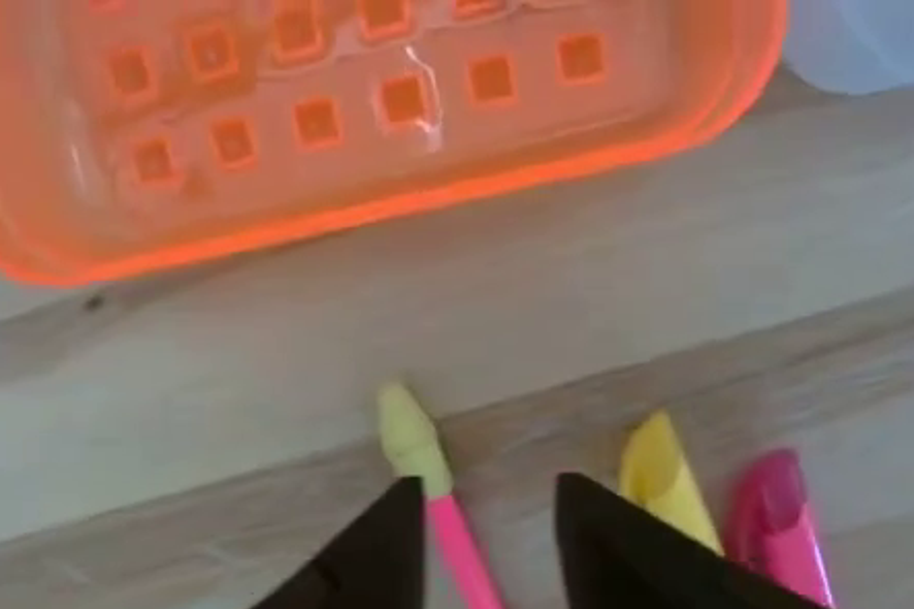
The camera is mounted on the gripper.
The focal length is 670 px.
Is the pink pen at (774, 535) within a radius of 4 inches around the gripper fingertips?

yes

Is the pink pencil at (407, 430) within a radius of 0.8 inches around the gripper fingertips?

no

